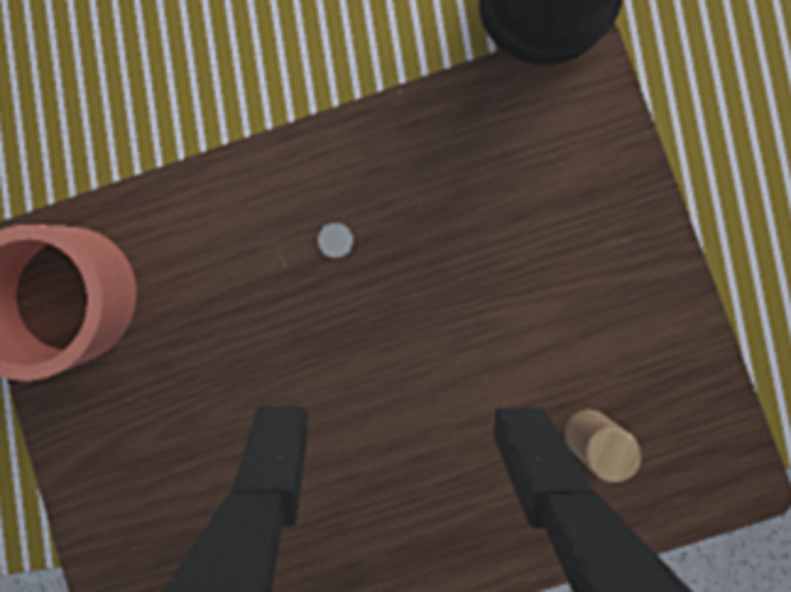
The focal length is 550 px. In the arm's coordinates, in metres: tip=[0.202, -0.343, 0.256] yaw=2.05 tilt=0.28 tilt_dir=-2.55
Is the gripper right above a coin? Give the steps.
Coin: pixel (334, 240)
Spot straight below the gripper: (379, 302)
Error right in the image ~ -0.031 m
Error up in the image ~ 0.041 m
Image right, in the arm's axes = (cos(yaw), sin(yaw)) = (cos(2.05), sin(2.05)) = (-0.461, 0.887)
Image up, in the arm's axes = (-sin(yaw), cos(yaw)) = (-0.887, -0.461)
Move = error right * image right + error up * image up = -0.031 * (-0.461, 0.887) + 0.041 * (-0.887, -0.461) = (-0.022, -0.046) m
Goal = tip + move = (0.202, -0.343) + (-0.022, -0.046) = (0.180, -0.389) m
Distance to move = sqrt((-0.022)**2 + (-0.046)**2) = 0.051 m
Lined up (within 0.02 m)? 0.051 >= 0.02, so no
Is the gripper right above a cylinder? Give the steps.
Cylinder: pixel (603, 446)
Spot straight below the gripper: (379, 302)
Error right in the image ~ 0.130 m
Error up in the image ~ -0.080 m
Image right, in the arm's axes = (cos(yaw), sin(yaw)) = (cos(2.05), sin(2.05)) = (-0.461, 0.887)
Image up, in the arm's axes = (-sin(yaw), cos(yaw)) = (-0.887, -0.461)
Move = error right * image right + error up * image up = 0.130 * (-0.461, 0.887) + (-0.080) * (-0.887, -0.461) = (0.011, 0.152) m
Goal = tip + move = (0.202, -0.343) + (0.011, 0.152) = (0.213, -0.191) m
Distance to move = sqrt(0.011**2 + 0.152**2) = 0.152 m
Lined up (within 0.02 m)? 0.152 >= 0.02, so no
